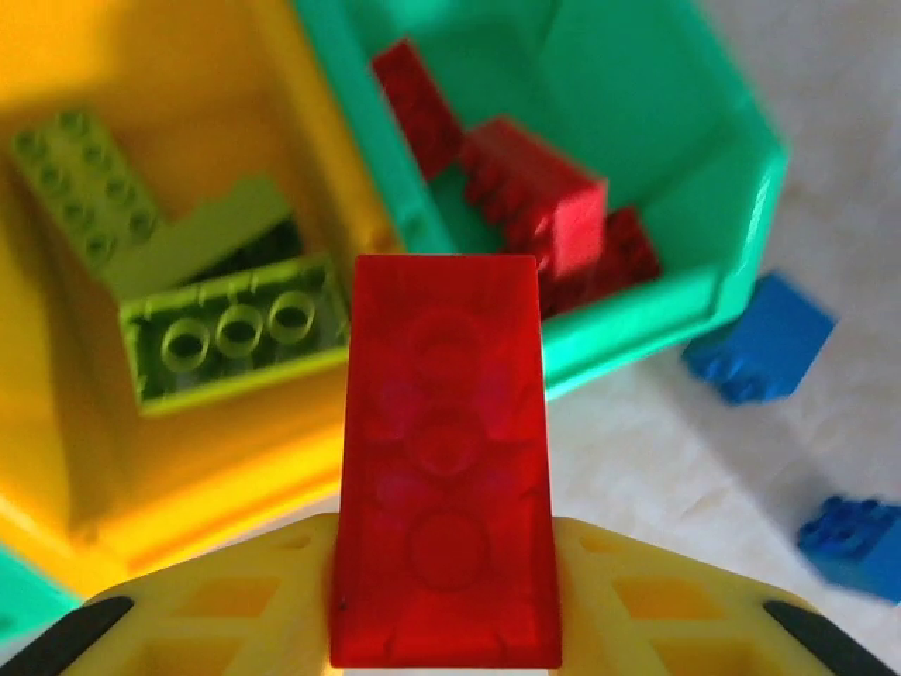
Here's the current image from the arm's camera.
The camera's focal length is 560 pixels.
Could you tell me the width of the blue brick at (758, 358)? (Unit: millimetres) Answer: 33
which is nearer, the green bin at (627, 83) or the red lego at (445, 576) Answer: red lego
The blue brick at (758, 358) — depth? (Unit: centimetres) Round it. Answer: 20
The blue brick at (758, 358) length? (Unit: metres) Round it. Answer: 0.05
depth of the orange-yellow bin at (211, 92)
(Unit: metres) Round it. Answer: 0.22
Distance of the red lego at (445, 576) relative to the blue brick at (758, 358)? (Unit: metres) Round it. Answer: 0.17
